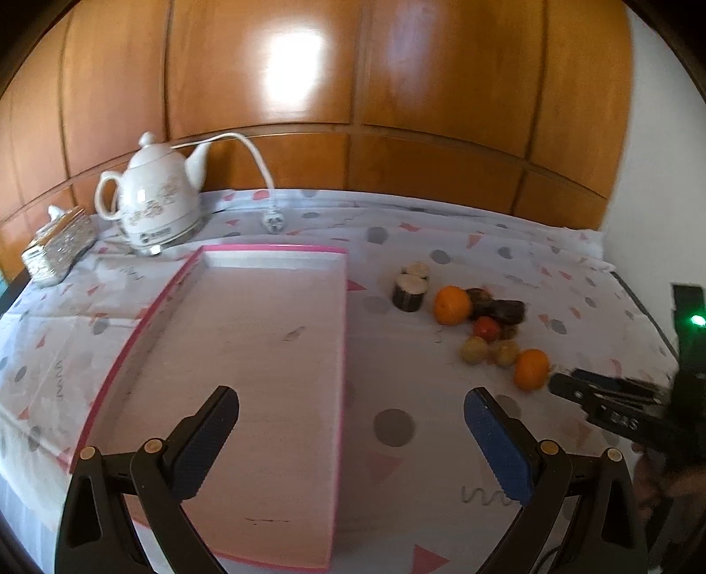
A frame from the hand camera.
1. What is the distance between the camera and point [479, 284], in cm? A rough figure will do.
34 centimetres
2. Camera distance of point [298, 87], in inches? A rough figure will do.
14 inches
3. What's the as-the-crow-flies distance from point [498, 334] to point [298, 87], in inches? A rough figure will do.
20 inches
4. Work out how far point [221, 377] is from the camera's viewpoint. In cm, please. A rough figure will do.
20 centimetres
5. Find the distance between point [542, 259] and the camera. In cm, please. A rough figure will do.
41 centimetres
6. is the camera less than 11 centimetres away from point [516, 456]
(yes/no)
Yes
